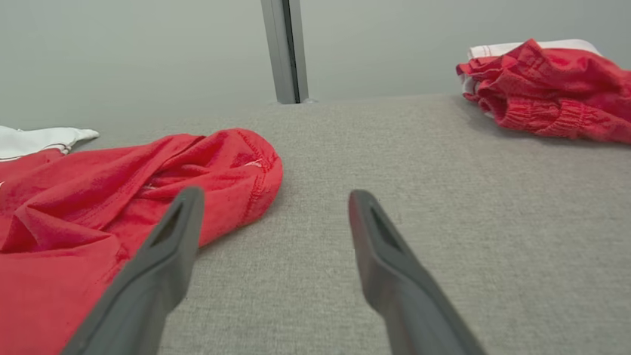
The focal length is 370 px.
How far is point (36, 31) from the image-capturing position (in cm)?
65.7

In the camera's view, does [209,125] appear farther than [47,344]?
Yes

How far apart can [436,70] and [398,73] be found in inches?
2.55

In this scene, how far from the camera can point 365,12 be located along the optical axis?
616 mm

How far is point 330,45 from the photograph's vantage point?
65.0 cm

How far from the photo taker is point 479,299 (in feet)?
0.618

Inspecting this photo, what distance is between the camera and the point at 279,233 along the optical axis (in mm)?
231

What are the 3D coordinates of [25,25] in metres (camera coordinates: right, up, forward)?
(-0.563, 0.297, 0.652)

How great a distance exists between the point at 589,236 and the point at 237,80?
1.976ft

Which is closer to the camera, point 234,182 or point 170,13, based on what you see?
point 234,182

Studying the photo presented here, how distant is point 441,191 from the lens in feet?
0.839

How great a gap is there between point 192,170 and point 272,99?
1.518 feet

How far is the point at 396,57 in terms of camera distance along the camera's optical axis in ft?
2.149

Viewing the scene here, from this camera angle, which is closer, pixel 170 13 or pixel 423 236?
pixel 423 236

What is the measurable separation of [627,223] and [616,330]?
8.0 cm

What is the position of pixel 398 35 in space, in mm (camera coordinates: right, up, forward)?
(137, 239, 634)

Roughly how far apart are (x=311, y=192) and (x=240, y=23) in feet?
1.581

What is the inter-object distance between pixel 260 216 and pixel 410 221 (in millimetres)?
96

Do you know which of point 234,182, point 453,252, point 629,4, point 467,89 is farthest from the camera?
point 629,4

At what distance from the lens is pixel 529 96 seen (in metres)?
0.293

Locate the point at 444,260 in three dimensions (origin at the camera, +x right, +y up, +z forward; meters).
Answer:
(0.070, -0.045, 0.209)

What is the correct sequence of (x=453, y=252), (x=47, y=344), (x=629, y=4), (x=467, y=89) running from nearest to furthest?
(x=47, y=344), (x=453, y=252), (x=467, y=89), (x=629, y=4)

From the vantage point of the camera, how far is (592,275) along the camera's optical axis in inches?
7.74
